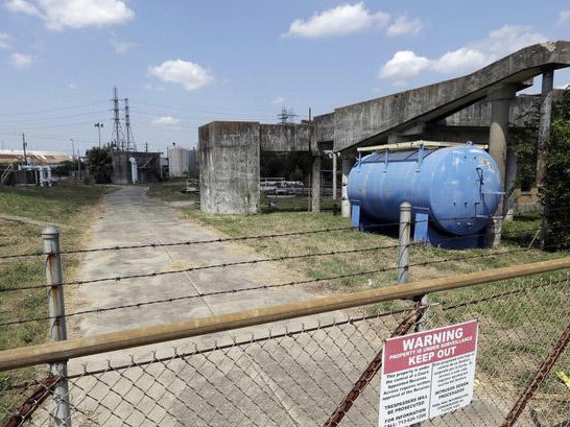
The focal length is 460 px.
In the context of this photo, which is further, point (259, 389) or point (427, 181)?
point (427, 181)

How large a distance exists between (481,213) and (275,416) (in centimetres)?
930

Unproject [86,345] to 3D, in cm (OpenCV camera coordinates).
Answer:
(-70, 46, 162)

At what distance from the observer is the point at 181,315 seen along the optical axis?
7124mm

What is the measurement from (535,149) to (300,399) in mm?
10996

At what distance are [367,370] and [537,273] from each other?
3.99ft

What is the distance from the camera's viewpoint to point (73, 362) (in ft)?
18.2

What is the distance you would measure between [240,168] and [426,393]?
66.6 ft

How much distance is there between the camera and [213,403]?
454cm

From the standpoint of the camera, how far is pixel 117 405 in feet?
14.1

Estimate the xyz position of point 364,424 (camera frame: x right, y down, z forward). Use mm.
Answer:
(736, 1939, 4146)

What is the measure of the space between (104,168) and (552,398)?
230 ft

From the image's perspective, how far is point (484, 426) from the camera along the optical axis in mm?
4042

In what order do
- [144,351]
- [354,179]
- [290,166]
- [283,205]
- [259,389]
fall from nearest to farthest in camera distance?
[259,389] < [144,351] < [354,179] < [283,205] < [290,166]

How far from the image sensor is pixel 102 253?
12167 mm

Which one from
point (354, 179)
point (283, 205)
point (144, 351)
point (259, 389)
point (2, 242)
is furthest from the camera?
point (283, 205)

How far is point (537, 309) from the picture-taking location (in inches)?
270

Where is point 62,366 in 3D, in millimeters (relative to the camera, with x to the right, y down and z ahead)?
(-893, 617, 1863)

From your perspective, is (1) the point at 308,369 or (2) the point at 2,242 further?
(2) the point at 2,242

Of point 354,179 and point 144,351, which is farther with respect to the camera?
point 354,179

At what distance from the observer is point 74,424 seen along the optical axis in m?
4.16

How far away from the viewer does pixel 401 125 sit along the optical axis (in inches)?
669

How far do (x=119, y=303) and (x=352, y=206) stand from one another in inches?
389
